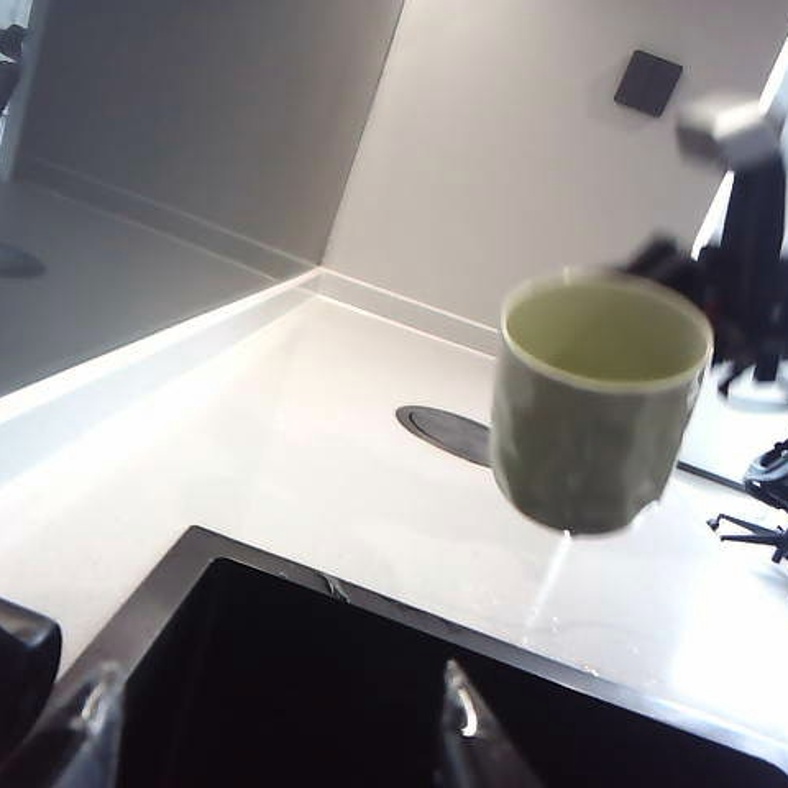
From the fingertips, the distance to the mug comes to 31.3 cm.
